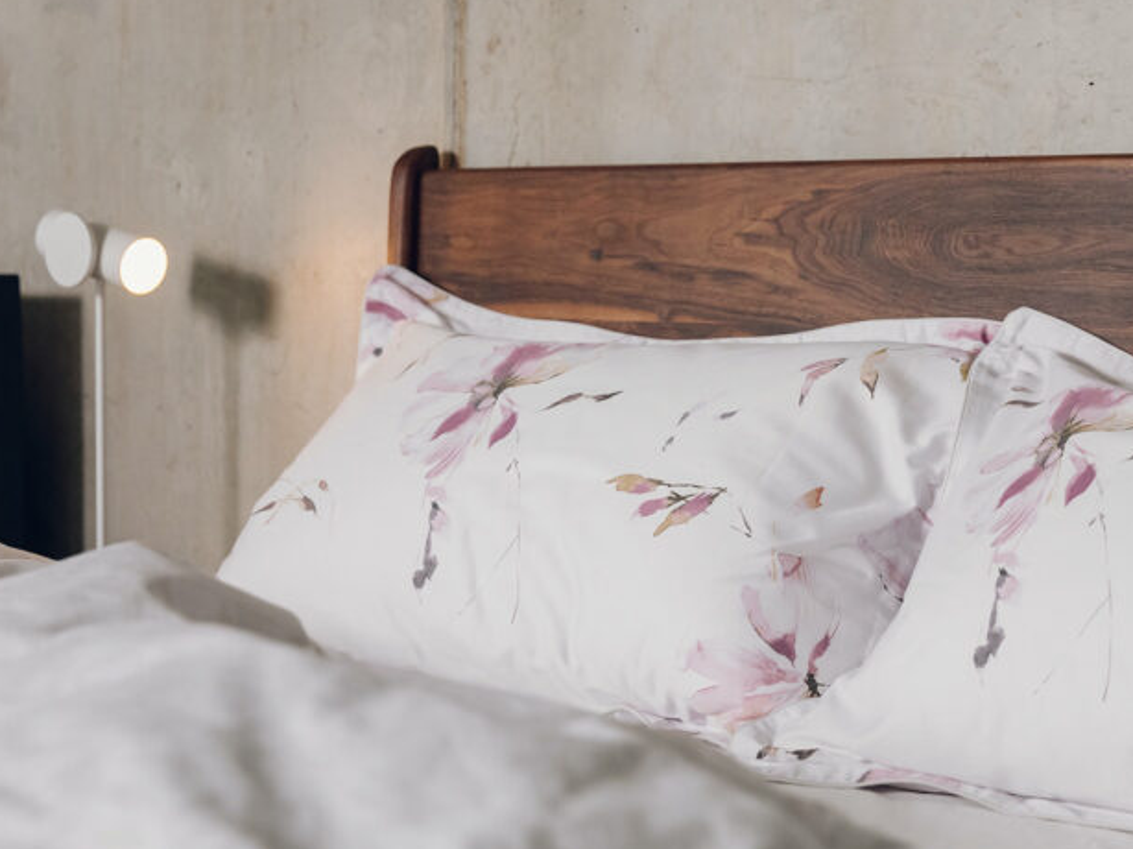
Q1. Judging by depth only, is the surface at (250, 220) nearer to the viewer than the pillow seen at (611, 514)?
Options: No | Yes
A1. No

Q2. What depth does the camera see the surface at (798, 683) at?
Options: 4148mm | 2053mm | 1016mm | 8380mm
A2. 2053mm

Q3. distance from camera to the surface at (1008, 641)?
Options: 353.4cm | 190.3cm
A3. 190.3cm

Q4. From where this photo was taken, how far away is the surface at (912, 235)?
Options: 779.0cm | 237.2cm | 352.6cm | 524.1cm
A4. 237.2cm

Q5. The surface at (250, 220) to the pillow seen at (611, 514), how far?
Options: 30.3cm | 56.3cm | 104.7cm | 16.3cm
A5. 104.7cm

